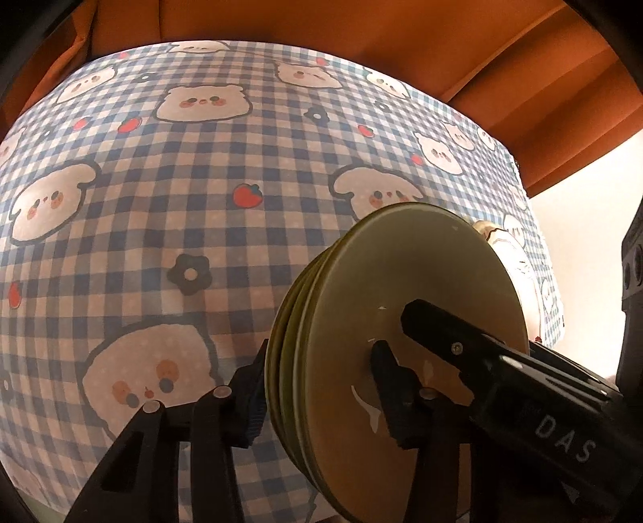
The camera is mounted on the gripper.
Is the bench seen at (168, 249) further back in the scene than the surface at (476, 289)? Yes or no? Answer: Yes
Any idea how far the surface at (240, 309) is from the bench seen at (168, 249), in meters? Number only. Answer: 0.062
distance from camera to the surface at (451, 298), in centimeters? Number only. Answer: 11.5
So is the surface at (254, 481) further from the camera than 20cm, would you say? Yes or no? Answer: No
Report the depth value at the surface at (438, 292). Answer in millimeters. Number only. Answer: 115
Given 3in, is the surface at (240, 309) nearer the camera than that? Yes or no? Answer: No
